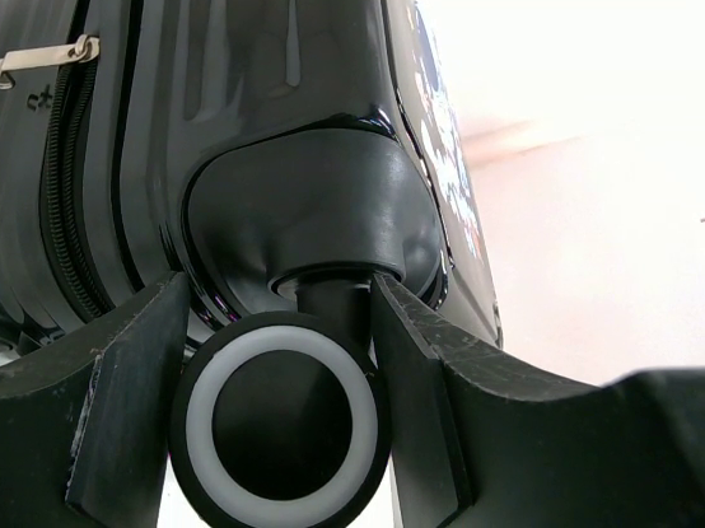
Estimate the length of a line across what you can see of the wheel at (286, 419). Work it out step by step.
Actual size ~ 4.8 cm
Opposite edges: (172, 419), (388, 419)
Size in the image = 388 - 172 = 216 px
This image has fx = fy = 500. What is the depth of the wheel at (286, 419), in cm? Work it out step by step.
Depth = focal length * actual size / size in the image = 500 * 4.8 / 216 = 11.1 cm
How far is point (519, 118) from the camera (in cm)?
92.3
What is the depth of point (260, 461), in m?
0.109
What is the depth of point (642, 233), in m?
0.820
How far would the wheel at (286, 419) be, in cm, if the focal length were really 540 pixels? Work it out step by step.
Depth = focal length * actual size / size in the image = 540 * 4.8 / 216 = 12.0 cm
